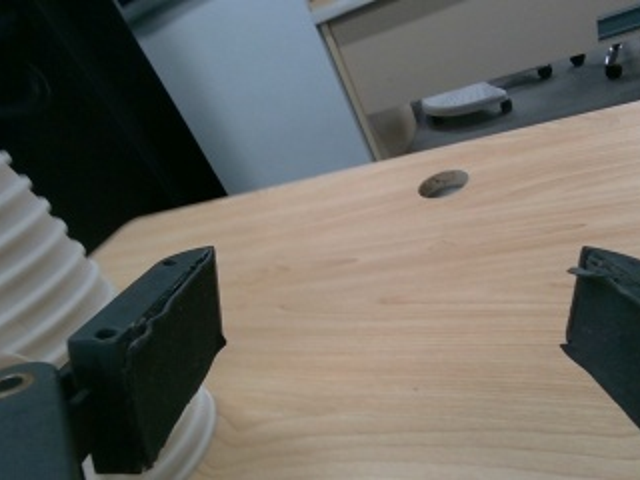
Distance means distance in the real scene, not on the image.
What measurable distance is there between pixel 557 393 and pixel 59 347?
9.51 inches

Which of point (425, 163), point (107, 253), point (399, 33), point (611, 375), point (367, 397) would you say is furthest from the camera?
point (399, 33)

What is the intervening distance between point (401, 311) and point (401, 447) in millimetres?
99

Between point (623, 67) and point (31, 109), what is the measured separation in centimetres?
227.1

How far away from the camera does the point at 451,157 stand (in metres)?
0.452

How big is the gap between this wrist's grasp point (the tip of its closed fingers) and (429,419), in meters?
0.148

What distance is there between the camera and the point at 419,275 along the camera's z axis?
321mm

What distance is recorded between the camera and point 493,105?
74.64 inches

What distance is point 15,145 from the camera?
1.522 meters

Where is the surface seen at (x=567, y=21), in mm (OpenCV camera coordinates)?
(729, -648, 1219)

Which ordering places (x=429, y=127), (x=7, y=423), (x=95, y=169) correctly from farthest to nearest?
(x=429, y=127)
(x=95, y=169)
(x=7, y=423)

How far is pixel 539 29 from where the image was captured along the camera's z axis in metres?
1.259

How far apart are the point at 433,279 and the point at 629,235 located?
129mm

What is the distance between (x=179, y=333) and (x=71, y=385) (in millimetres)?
18

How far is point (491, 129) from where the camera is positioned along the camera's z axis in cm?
180.7

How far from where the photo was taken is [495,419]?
0.208m

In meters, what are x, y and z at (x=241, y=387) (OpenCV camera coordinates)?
(-0.054, 0.102, 0.308)

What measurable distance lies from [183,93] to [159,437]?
6.389ft

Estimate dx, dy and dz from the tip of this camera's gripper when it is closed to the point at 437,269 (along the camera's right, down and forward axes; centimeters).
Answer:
(6.9, 1.5, 20.6)

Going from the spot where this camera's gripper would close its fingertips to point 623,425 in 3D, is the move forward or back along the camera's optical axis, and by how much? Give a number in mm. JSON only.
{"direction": "forward", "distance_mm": 68}

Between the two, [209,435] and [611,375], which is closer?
[611,375]

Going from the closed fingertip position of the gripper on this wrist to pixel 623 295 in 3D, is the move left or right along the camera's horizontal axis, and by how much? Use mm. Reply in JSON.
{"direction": "right", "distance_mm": 36}

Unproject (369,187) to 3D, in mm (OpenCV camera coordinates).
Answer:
(55, -58, 476)

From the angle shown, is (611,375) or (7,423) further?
(611,375)

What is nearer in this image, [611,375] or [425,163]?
[611,375]

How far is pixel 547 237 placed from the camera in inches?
11.52

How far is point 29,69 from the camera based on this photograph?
1.503 m
